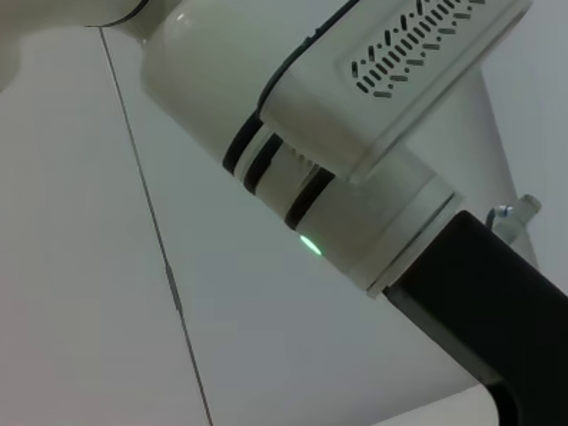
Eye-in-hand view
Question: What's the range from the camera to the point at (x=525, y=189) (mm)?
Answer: 844 millimetres.

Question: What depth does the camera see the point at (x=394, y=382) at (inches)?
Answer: 33.2 inches.

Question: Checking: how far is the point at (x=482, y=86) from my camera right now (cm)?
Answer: 87.4 centimetres.

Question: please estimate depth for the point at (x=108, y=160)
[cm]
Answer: 79.4 centimetres.

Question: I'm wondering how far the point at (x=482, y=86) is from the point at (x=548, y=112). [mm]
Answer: 107 millimetres.

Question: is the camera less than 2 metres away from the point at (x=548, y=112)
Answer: Yep.

